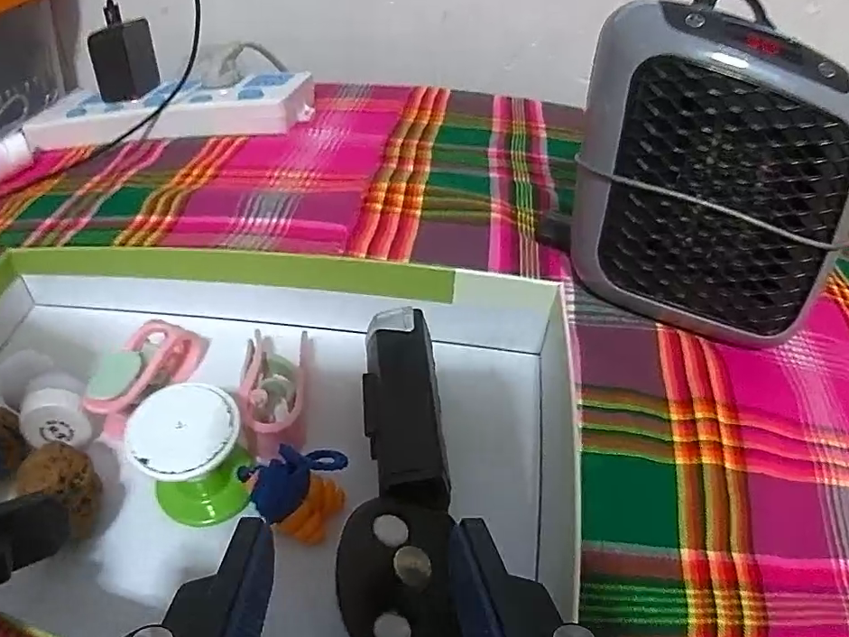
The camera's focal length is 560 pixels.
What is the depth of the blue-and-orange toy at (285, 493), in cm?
16.6
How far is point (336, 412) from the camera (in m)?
0.189
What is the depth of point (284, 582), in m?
0.150
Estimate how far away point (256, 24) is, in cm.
46.3
